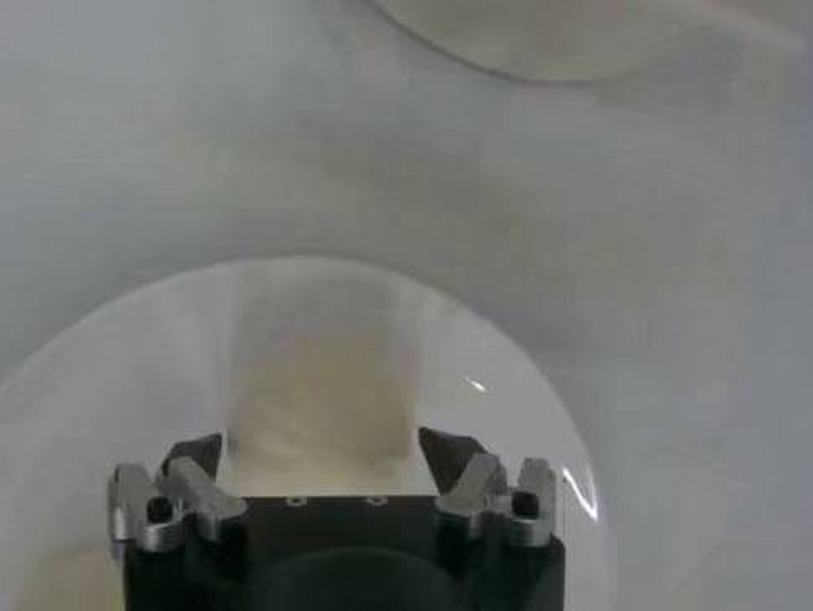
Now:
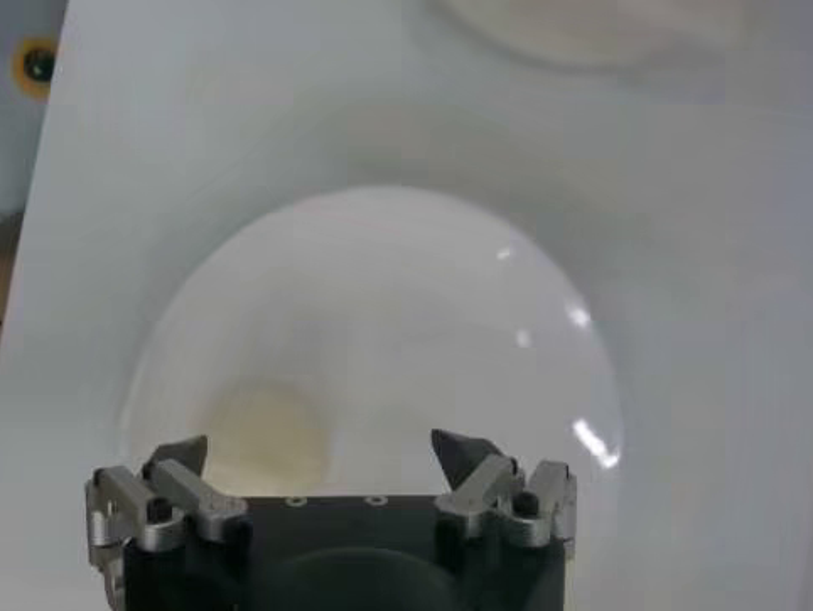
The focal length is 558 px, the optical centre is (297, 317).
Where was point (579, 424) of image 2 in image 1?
hidden
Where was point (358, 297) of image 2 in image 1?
[250, 407]
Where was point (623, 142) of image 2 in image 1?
[604, 176]
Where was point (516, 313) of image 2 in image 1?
[472, 415]
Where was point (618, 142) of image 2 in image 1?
[598, 176]
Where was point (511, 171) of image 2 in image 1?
[461, 218]
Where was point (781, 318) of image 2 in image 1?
[800, 391]
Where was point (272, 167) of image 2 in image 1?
[122, 226]
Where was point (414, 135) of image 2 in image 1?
[326, 174]
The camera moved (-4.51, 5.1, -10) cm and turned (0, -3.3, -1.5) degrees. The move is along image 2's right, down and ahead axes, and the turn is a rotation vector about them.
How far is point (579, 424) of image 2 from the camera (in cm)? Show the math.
In image 1: hidden, so can't triangulate
Estimated depth ≈ 36.3 cm
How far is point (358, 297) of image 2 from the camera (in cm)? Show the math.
In image 1: (250, 407)
Lens distortion: small
Without the rotation = (250, 407) rotated by (0, 3.3, 1.5) degrees = (280, 406)
Disparity in y = 406 - 297 = 109 px
Pixels from centre = 406 - 317 = 89 px
Depth = (focal length * move down - pixels from centre * move ahead) / disparity = (558 * 5.1 - 89 * (-10)) / 109 = (2845.8 - (-890)) / 109 = 3735.8 / 109 = 34.3 cm
